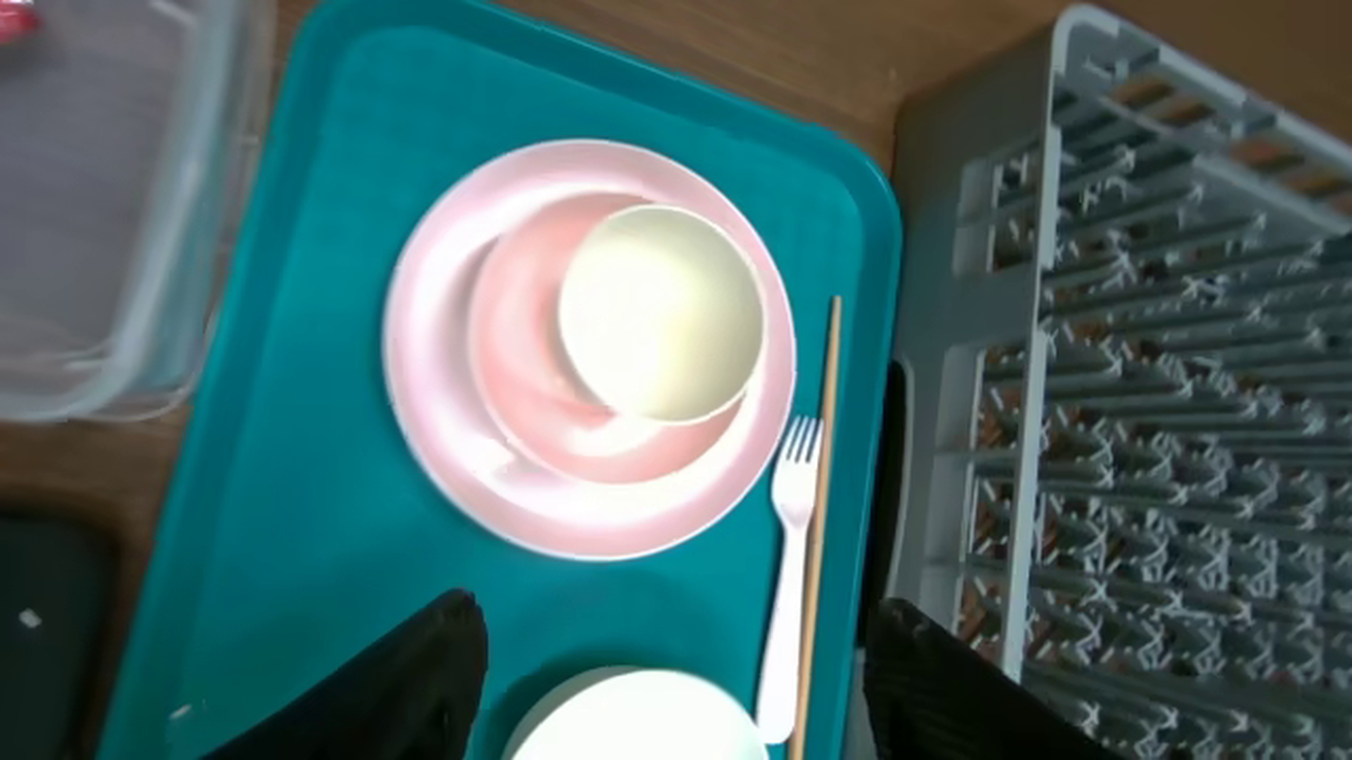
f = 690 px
is the small white bowl at pixel (660, 309) thinner than 0.1 m across
Write 1 for yes and 0 for no.
1

is the pale pink plate thinner than 0.08 m across
Write 1 for yes and 0 for no.
0

Tell me: the white fork or the teal tray, which is nearer the camera?
The teal tray.

What's the camera's distance to the pale pink plate, in meters?
0.291 m.

Give me the direct distance from the thin wooden chopstick at pixel (824, 465) to the larger white bowl at pixel (634, 725). Report lengths in meters.
0.158 m.

I need to know which of the thin wooden chopstick and the larger white bowl at pixel (634, 725) is farther from the camera.
The thin wooden chopstick.

